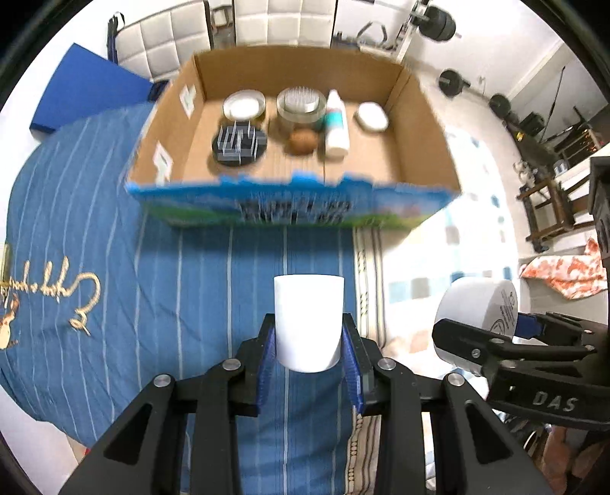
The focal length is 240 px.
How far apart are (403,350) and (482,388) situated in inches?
7.24

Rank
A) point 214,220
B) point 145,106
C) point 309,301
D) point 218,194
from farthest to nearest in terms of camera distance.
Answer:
point 145,106
point 214,220
point 218,194
point 309,301

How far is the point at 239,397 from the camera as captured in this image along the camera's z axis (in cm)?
6.2

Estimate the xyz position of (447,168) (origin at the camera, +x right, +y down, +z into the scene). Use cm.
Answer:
(16.0, -10.0, 21.7)

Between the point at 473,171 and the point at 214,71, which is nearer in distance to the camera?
the point at 214,71

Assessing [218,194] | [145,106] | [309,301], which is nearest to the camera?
[309,301]

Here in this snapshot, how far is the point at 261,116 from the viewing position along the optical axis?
292 mm

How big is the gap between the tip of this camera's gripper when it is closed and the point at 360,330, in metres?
0.163

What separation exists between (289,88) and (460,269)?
39.0 cm

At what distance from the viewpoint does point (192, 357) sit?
0.240 metres

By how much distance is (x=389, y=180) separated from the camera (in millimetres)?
311

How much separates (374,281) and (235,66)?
37.4cm

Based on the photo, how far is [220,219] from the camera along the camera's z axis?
0.247 m

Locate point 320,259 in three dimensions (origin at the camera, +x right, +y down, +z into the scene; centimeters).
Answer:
(1.7, 0.3, 28.1)

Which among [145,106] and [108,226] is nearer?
[108,226]

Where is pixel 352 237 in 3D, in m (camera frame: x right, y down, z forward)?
(0.058, -0.024, 0.289)

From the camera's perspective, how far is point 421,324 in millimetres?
275

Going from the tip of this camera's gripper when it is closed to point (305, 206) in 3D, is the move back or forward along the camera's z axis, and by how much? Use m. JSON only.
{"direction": "forward", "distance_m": 0.091}

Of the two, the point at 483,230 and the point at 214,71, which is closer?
the point at 214,71

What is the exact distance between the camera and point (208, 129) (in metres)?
0.303

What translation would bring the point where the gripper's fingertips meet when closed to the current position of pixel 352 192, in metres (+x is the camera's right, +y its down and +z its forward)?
(0.040, -0.089, 0.060)

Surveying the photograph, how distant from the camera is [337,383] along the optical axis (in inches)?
9.92

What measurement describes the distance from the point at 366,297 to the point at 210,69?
1.329 feet

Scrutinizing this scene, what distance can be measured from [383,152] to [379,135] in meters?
0.034

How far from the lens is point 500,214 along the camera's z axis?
0.332 m

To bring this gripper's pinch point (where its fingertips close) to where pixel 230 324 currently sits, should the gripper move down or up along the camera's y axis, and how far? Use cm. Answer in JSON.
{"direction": "down", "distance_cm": 4.4}

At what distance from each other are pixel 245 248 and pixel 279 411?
0.666 feet
